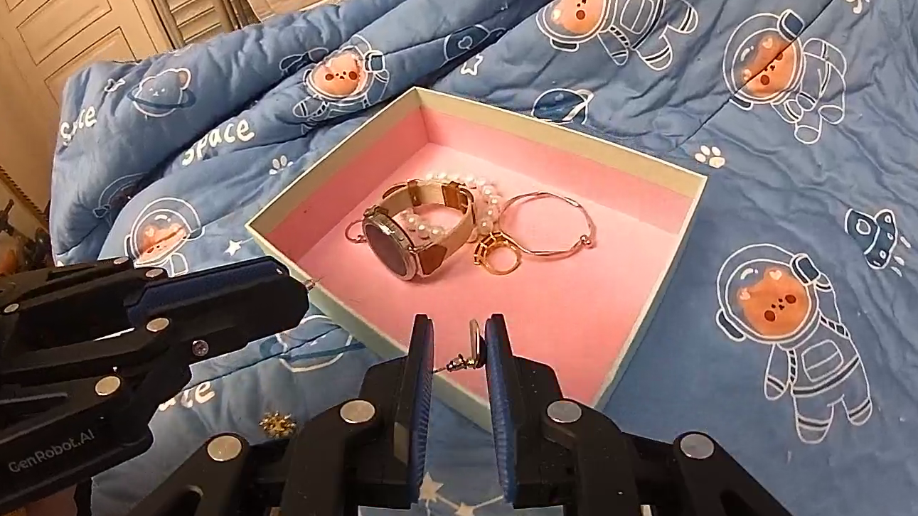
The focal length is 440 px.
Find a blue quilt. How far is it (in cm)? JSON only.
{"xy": [791, 26], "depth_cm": 21.2}
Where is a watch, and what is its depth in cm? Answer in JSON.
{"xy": [412, 260], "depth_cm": 22.2}
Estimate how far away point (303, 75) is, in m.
0.342
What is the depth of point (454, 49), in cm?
32.9
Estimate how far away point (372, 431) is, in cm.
7.5
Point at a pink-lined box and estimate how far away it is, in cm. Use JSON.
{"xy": [577, 315], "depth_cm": 21.0}
